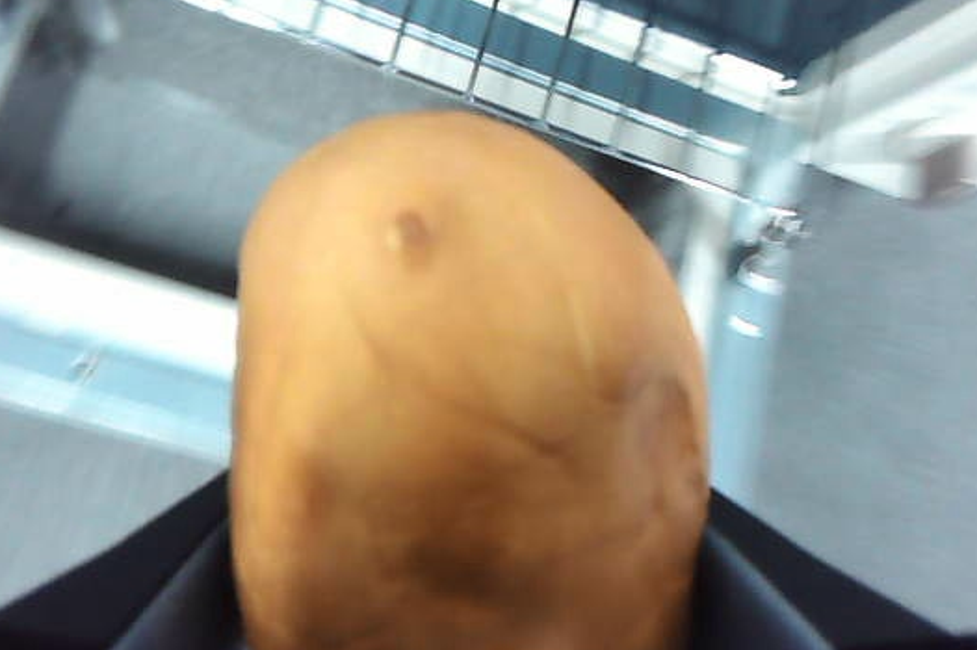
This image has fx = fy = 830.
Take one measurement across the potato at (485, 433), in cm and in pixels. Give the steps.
Physical size ≈ 5.2 cm
Opposite edges: (234, 433), (706, 433)
Size in pixels = 706 − 234 = 472 px
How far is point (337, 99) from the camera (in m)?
0.314
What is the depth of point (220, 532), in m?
0.099
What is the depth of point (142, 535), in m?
0.097
